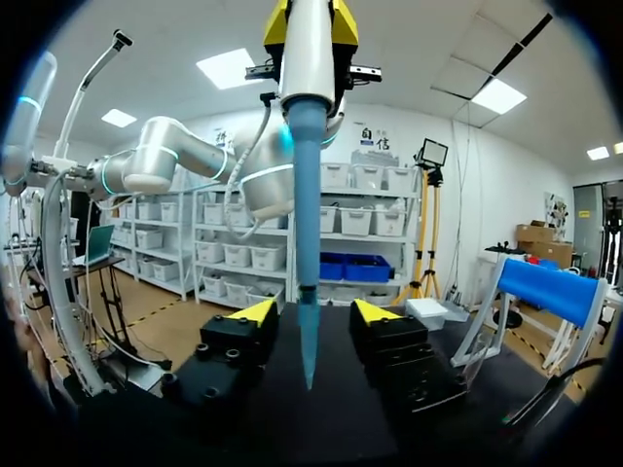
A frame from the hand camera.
* **the point at column 452, row 213 depth (m):** 2.20
* **line length the point at column 387, row 117 to the point at column 376, row 152 (m):** 0.56
* **depth of the point at column 376, row 152 (m):** 2.31
* **measured depth of the point at column 458, row 294 (m):** 2.14
* **depth at the point at column 455, row 245 (m):** 2.20
